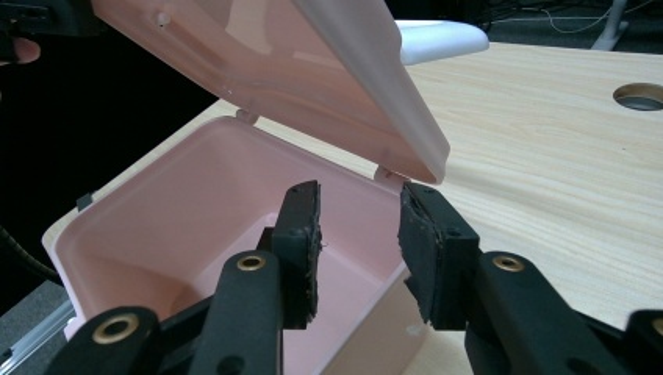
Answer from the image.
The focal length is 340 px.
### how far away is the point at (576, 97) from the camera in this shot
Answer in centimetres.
37.1 cm

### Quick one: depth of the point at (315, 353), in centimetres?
25.9 cm

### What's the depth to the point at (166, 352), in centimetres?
6.2 cm

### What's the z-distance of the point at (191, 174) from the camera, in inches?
11.2 in

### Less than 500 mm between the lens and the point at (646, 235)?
Yes

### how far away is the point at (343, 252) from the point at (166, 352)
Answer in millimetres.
251 mm

